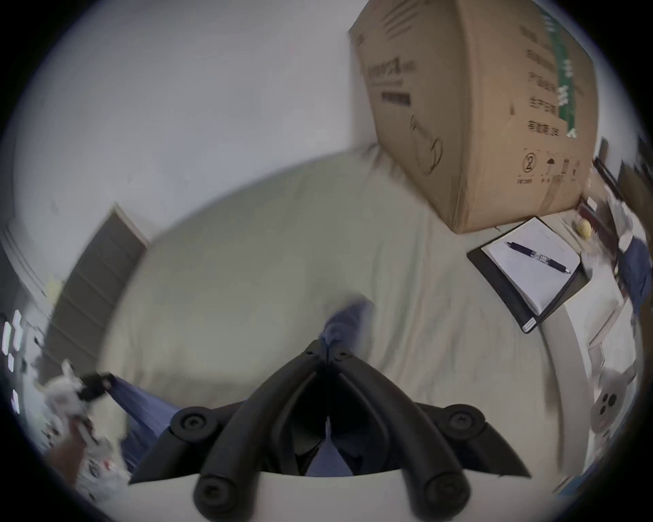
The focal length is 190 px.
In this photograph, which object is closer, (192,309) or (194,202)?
(192,309)

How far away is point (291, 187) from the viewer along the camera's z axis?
0.58 meters

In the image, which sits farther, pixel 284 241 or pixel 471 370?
pixel 284 241

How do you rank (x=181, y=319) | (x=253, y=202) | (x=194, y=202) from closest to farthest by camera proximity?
(x=181, y=319) < (x=253, y=202) < (x=194, y=202)

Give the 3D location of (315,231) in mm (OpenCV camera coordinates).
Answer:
(-23, -63, 405)

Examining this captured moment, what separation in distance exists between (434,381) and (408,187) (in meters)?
0.42

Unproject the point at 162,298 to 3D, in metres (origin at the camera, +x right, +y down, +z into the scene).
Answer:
(-0.470, 0.106, 0.420)

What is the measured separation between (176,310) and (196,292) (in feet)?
0.26

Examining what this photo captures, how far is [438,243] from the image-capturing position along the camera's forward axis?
0.31 meters

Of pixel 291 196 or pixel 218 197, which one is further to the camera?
pixel 218 197

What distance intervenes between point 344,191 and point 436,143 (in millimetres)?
261

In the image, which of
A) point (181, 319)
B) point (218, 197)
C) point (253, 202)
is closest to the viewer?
point (181, 319)

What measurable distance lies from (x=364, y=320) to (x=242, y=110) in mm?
842

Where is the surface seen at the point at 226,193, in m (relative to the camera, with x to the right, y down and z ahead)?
(-0.450, -0.306, 0.764)

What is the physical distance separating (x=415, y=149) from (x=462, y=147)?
0.19m

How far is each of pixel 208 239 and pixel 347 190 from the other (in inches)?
17.27

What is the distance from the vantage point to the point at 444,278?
26.1 centimetres

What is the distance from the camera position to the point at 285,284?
0.33 m

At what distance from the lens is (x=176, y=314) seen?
0.36 m

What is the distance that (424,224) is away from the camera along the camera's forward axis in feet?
1.12

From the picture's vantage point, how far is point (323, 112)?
2.015 ft

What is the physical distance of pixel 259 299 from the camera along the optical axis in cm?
32.8

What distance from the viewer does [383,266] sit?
0.30m
